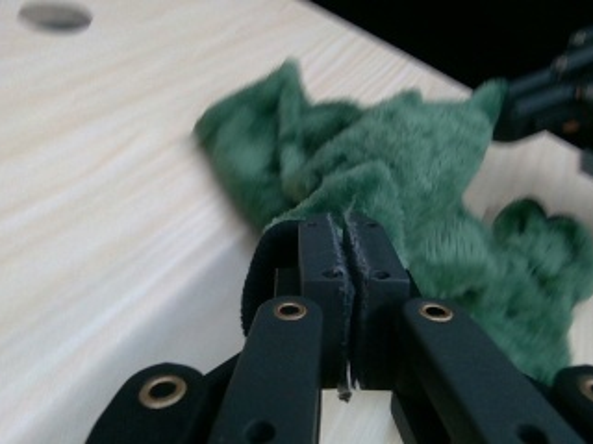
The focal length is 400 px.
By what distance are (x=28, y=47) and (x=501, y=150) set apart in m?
0.39

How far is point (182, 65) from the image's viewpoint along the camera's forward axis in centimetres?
31.6

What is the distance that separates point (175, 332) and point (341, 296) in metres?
0.12

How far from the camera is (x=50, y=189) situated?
8.34 inches

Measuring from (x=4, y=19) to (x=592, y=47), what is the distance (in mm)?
390

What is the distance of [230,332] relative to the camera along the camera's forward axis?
0.19 meters

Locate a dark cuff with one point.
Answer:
(267, 265)

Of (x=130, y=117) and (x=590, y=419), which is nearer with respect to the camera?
(x=590, y=419)

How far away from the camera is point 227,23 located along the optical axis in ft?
1.25

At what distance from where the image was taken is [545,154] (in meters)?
0.38

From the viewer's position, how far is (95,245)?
19.7 cm

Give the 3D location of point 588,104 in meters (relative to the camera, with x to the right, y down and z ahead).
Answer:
(0.148, -0.060, 0.200)

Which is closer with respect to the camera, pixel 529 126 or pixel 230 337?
pixel 230 337

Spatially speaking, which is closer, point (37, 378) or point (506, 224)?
point (37, 378)

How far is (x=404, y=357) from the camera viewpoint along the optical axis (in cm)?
7.4

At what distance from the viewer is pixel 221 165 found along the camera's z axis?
0.24 meters

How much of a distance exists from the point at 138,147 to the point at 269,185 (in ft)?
0.31

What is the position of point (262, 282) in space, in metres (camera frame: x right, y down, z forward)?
(-0.010, 0.018, 0.118)
